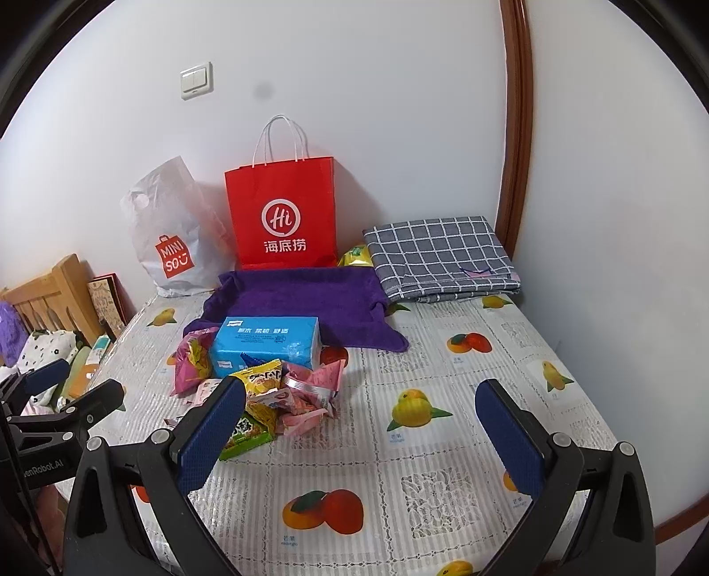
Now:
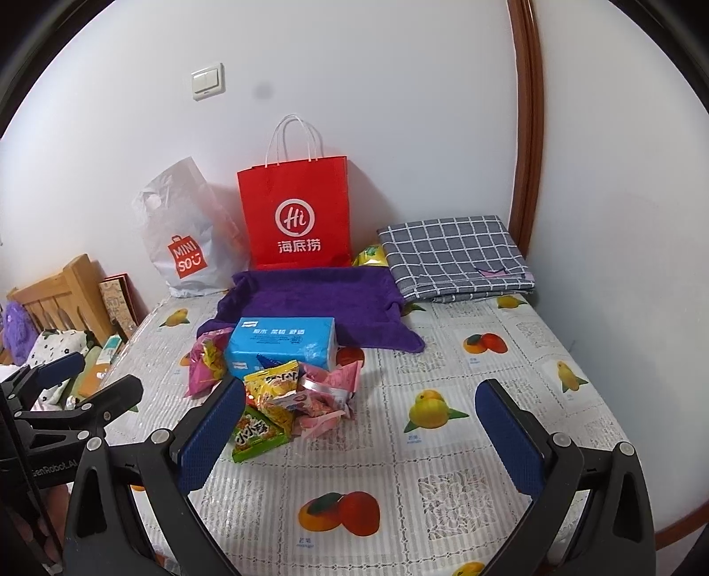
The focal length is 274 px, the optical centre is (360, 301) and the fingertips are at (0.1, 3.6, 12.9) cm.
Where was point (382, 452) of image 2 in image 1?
[365, 451]
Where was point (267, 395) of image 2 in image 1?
[251, 393]
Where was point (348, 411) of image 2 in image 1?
[330, 409]
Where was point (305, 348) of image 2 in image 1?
[289, 347]
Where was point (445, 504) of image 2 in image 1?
[429, 503]
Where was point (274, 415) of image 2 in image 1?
[258, 413]
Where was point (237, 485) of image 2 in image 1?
[222, 484]
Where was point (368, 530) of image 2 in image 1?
[351, 528]
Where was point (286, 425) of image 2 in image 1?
[269, 423]
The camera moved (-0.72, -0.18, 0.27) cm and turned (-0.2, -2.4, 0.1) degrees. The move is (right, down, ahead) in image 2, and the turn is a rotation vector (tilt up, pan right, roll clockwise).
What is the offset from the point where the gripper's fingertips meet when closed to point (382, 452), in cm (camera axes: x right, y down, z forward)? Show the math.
In image 1: (365, 451)
Lens distortion: too large to triangulate
Depth by eye ≈ 28.1 cm
Right of the camera ≈ 2.5 cm
Down from the camera ≈ 17.4 cm
From the fingertips = (right, down, depth) − fingertips = (2.5, 17.4, 28.1) − (0.1, 3.6, 12.9) = (2.4, 13.8, 15.2) cm
Would closing now pinch that exact spot? no
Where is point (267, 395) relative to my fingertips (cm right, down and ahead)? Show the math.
In image 1: (251, 393)
Lens distortion: too large to triangulate
Depth by eye ≈ 28.6 cm
Right of the camera ≈ -10.5 cm
Down from the camera ≈ 10.6 cm
From the fingertips = (right, down, depth) − fingertips = (-10.5, 10.6, 28.6) − (0.1, 3.6, 12.9) = (-10.6, 7.0, 15.7) cm
Would closing now pinch that exact spot? no
